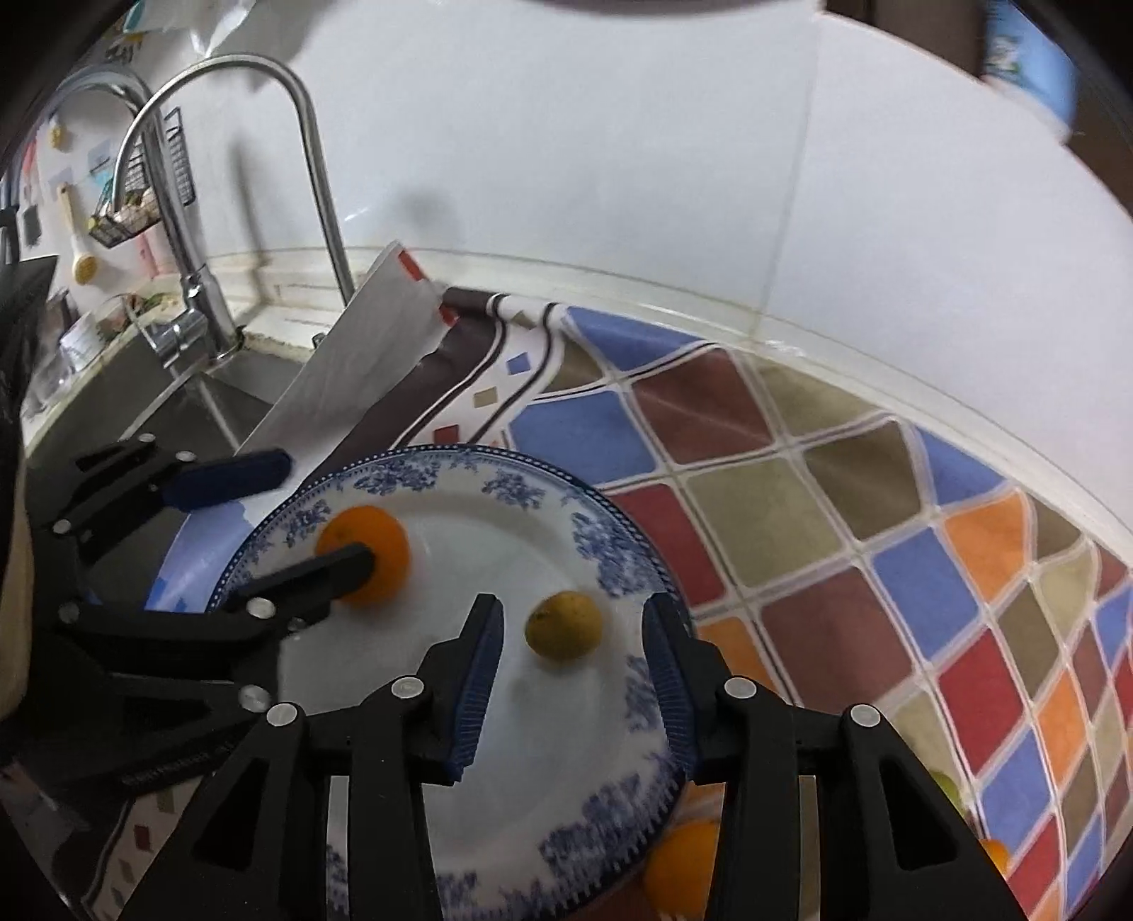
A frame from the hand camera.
depth of the orange at 376,546
A. 340 millimetres
B. 155 millimetres
Answer: B. 155 millimetres
Estimate how far from the lens the small yellow-brown fruit at 565,628 is.
A. 17 millimetres
B. 35 millimetres
C. 72 millimetres
D. 149 millimetres
Answer: D. 149 millimetres
What's the actual width across the small yellow-brown fruit at 565,628?
A. 179 millimetres
B. 97 millimetres
C. 53 millimetres
D. 29 millimetres
Answer: D. 29 millimetres
